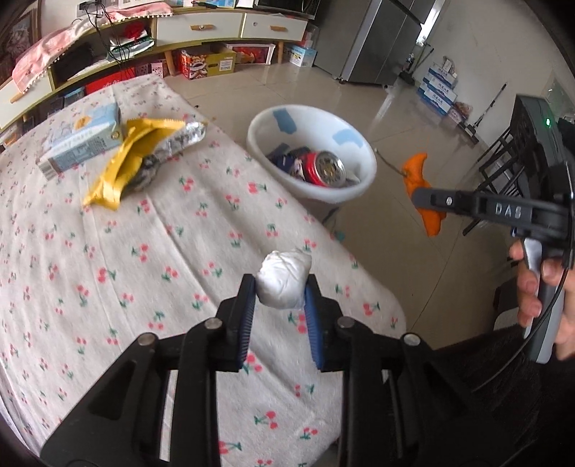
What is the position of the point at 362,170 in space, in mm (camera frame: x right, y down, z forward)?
(114, -94, 313)

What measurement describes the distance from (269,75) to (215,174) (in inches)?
47.61

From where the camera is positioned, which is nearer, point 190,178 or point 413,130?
point 190,178

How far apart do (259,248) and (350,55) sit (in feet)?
5.106

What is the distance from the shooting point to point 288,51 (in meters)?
1.222

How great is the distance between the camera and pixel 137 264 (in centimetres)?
13.8

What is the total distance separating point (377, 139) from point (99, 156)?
42.76 inches

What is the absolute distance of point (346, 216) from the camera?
64.6cm

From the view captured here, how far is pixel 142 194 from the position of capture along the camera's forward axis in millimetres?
166

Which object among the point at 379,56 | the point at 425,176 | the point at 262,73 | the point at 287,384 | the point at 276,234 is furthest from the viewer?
the point at 379,56

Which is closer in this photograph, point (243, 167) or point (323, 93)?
point (243, 167)

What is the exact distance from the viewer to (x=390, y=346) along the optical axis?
67 mm

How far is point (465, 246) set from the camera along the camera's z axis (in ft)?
2.526

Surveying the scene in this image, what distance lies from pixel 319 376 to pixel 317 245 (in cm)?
10.8

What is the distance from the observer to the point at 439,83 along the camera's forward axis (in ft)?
5.667

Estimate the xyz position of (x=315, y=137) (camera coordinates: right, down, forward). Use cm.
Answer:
(5.1, -17.0, 36.9)

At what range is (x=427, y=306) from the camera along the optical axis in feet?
1.866

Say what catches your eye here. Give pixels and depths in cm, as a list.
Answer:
- yellow wrapper (132, 161): 15.4 cm
- tablecloth (107, 269): 12.8 cm
- white tissue wad (284, 284): 11.0 cm
